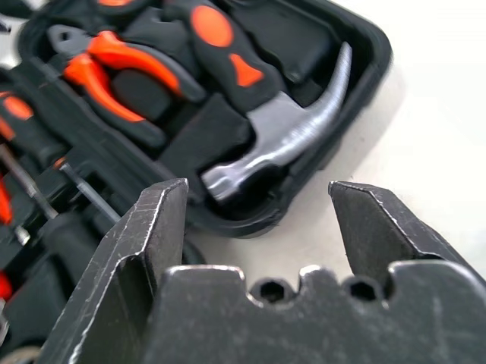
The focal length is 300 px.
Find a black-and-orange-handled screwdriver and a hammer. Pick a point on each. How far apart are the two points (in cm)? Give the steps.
Black-and-orange-handled screwdriver: at (250, 81), depth ≈ 15.8 cm
Hammer: at (287, 128), depth ≈ 14.8 cm
Gap in the image plane ≈ 3.2 cm
Depth gap = 15.8 − 14.8 = 1.0 cm
Total distance = √(gap in the image plane² + depth gap²) = √(3.2² + 1.0²) = 3.4 cm
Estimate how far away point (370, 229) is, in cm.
7.7
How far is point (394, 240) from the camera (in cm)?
6.7
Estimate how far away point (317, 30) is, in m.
0.154
